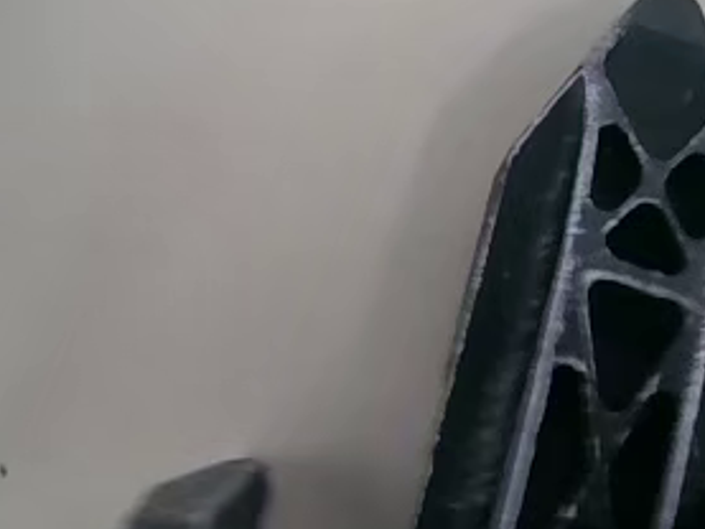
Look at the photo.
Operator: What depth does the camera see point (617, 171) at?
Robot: roughly 9.0 cm
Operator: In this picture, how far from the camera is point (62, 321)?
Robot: roughly 10.8 cm
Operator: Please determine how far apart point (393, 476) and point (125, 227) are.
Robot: roughly 3.9 cm
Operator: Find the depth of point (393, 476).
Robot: roughly 10.2 cm
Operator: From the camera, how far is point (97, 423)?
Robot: roughly 10.5 cm
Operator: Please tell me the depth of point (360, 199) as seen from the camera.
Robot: roughly 10.9 cm
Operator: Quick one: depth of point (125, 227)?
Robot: roughly 11.0 cm
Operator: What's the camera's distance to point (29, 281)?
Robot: roughly 10.9 cm
